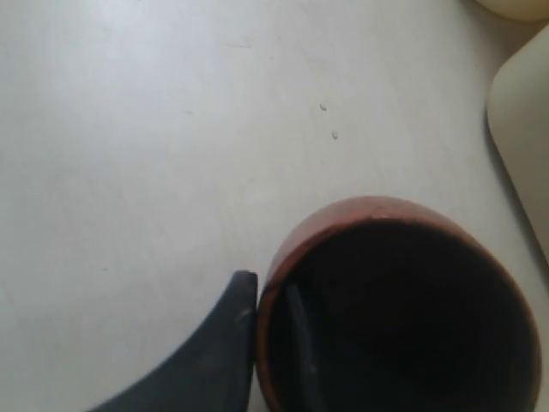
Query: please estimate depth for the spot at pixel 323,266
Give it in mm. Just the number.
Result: 143
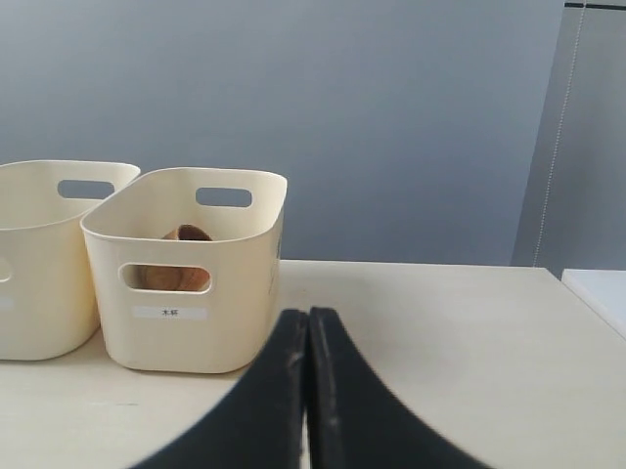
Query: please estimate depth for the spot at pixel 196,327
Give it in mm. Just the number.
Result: 433
